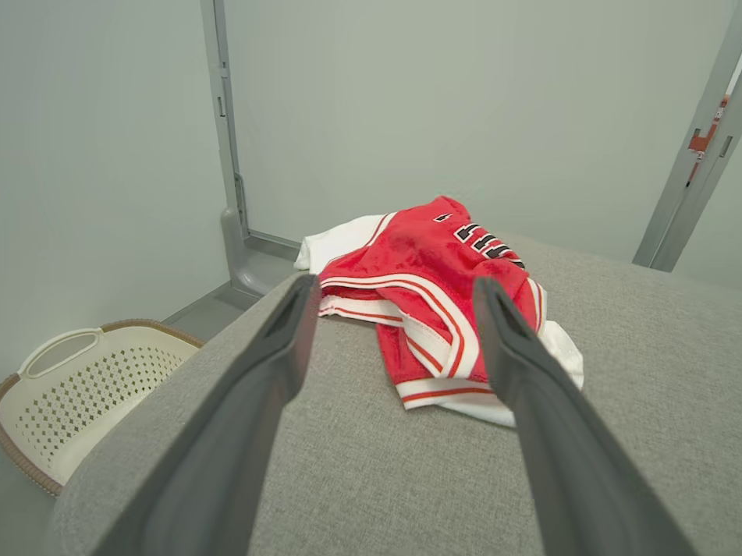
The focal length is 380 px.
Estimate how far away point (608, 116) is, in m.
0.658
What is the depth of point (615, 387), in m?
0.272
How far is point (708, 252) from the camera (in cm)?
68.2
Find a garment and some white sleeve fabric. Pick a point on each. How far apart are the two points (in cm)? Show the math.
Garment: pixel (396, 262), depth ≈ 34.8 cm
White sleeve fabric: pixel (344, 239), depth ≈ 43.5 cm
Gap in the image plane ≈ 6.3 cm
Depth gap = 43.5 - 34.8 = 8.7 cm
Total distance = √(gap in the image plane² + depth gap²) = √(6.3² + 8.7²) = 10.7 cm
